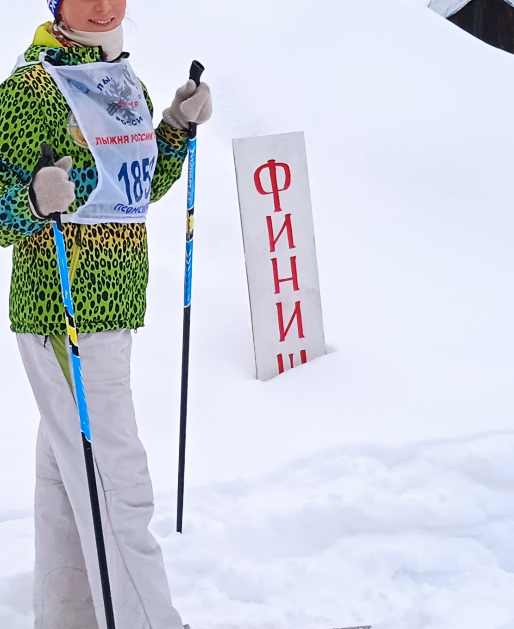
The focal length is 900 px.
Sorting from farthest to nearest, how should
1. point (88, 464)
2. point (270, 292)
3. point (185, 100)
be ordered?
point (270, 292) > point (185, 100) > point (88, 464)

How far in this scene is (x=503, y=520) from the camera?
309 cm

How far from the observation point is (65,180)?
1.92 meters

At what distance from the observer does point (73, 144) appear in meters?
2.11

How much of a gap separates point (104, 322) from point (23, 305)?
0.67 ft

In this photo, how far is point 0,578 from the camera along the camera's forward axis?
2.73 meters

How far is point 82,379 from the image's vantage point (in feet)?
6.85

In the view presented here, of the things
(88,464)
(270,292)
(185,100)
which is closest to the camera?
(88,464)

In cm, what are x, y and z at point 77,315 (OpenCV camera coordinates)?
(-43, 0, 213)

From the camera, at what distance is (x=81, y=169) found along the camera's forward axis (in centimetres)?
213

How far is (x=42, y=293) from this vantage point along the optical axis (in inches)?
84.1

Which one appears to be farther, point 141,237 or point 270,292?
point 270,292

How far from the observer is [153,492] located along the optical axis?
2953mm

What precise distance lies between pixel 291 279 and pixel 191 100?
1.77m

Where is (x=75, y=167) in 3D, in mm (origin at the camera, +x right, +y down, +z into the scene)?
(-433, -350, 2121)

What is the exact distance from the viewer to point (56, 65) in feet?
7.00

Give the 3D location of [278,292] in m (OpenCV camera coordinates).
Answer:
(0.09, -0.10, 4.11)

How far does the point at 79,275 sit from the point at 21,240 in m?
0.18

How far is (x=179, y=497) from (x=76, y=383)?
97 centimetres

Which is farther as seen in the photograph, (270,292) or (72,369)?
(270,292)

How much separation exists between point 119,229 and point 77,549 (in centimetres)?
85

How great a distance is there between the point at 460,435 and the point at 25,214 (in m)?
2.05
